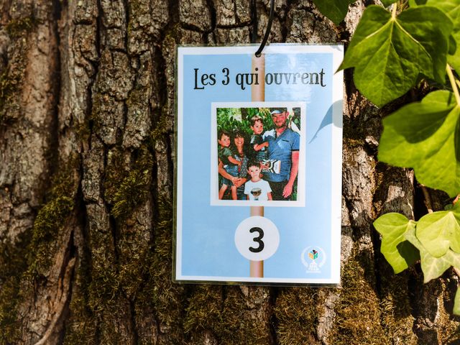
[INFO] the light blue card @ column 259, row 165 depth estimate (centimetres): 52.1
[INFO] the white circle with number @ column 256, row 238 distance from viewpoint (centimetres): 52.3
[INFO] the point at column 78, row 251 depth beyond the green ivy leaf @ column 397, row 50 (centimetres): 7.9
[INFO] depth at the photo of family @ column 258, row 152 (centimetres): 52.1
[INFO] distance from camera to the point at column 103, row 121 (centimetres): 53.4
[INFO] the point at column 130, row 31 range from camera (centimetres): 53.0
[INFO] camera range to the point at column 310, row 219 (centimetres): 51.9
